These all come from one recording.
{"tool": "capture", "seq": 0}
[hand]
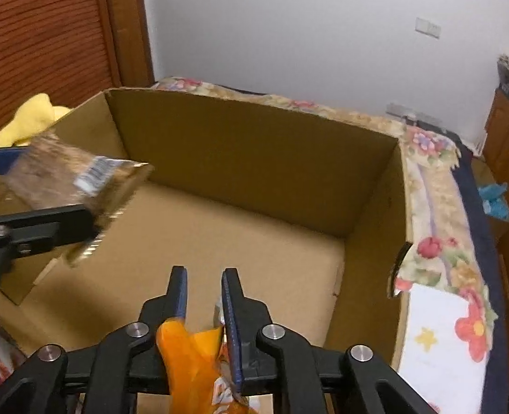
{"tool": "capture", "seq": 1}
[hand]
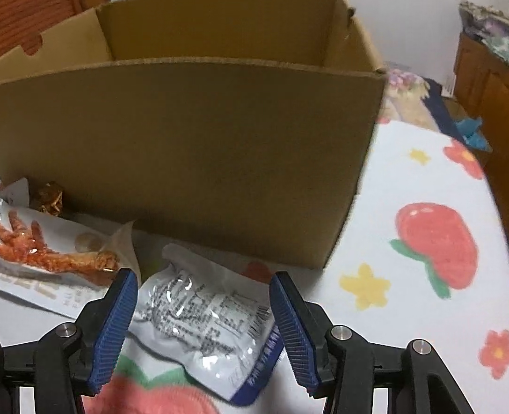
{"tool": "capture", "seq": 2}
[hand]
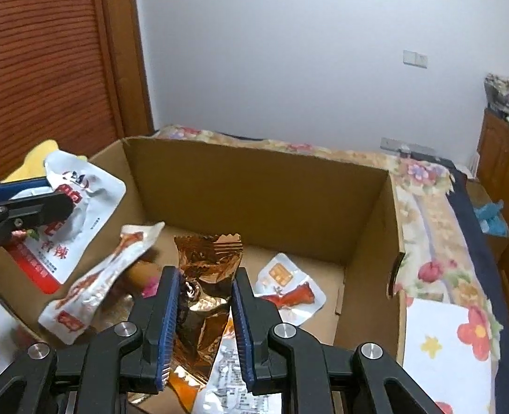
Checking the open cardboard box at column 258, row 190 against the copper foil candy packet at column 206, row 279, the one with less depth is the copper foil candy packet.
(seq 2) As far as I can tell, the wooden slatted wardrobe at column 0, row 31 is 47.9 centimeters from the camera.
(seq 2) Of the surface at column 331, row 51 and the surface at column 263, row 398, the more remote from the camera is the surface at column 331, row 51.
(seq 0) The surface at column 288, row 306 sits 23.5 centimeters from the camera.
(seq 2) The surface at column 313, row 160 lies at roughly 26.0 centimeters from the camera.
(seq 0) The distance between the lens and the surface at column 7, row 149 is 13.0 centimeters.
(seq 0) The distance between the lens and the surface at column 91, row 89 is 93.1 centimeters.
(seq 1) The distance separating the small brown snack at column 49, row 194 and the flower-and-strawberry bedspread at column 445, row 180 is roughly 32.8 centimeters.
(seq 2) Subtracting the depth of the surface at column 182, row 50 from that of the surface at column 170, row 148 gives -151.2 centimeters.
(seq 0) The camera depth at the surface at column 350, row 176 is 23.9 centimeters.
